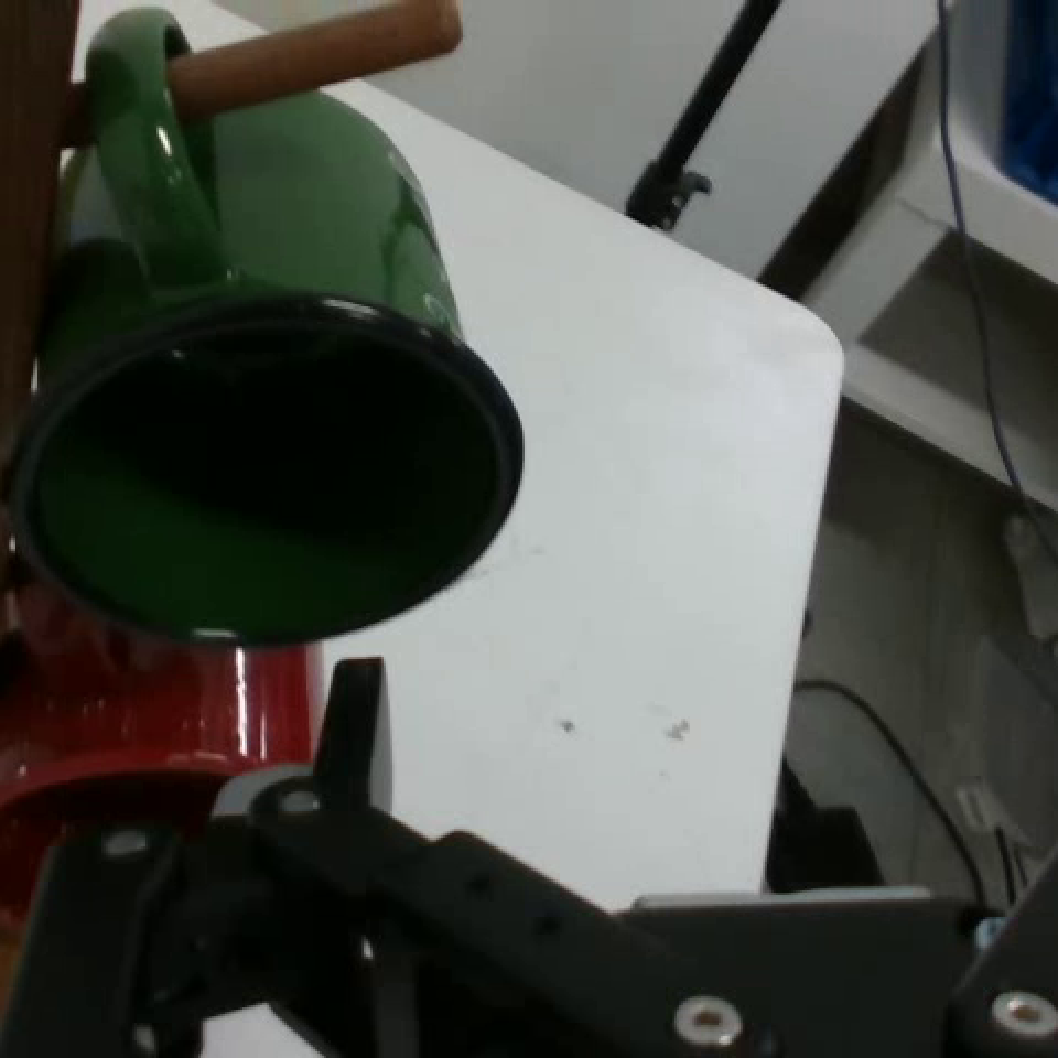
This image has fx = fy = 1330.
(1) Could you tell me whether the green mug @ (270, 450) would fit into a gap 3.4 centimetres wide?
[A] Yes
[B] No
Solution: [B] No
